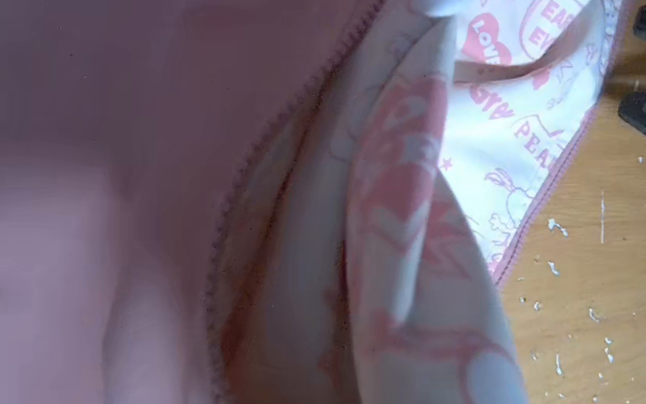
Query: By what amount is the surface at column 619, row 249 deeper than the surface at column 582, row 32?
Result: 4.3 centimeters
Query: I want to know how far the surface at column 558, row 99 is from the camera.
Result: 27.0 centimeters
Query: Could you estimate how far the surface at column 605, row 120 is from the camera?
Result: 30.8 centimeters
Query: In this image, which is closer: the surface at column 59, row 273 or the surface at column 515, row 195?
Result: The surface at column 59, row 273
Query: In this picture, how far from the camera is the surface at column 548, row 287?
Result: 29.1 centimeters
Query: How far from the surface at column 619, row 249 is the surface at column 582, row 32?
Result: 13.4 centimeters
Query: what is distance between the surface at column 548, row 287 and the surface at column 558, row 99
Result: 10.3 centimeters
